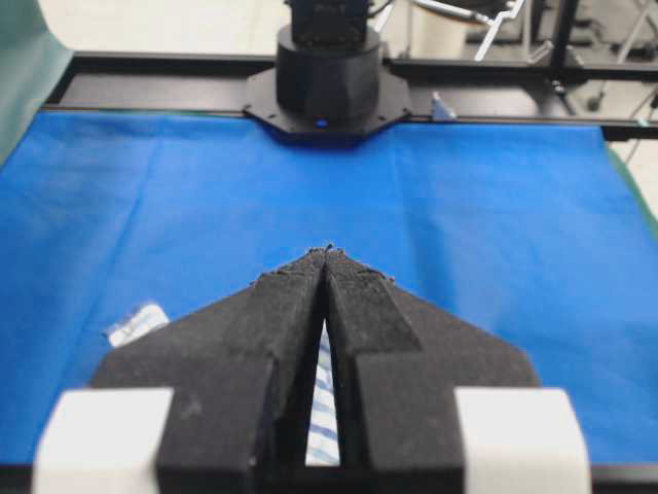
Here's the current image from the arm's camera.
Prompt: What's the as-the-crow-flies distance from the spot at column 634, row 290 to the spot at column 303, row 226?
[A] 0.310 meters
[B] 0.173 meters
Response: A

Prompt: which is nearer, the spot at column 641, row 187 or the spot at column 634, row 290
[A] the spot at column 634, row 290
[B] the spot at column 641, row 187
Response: A

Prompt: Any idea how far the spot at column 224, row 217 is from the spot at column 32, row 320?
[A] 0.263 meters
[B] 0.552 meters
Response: B

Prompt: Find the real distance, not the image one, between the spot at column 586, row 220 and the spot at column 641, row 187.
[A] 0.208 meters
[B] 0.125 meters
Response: B

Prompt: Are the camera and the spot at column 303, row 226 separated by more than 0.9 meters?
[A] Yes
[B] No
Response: B

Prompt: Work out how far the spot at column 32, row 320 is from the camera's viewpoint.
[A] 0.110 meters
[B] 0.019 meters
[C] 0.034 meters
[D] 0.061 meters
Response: A

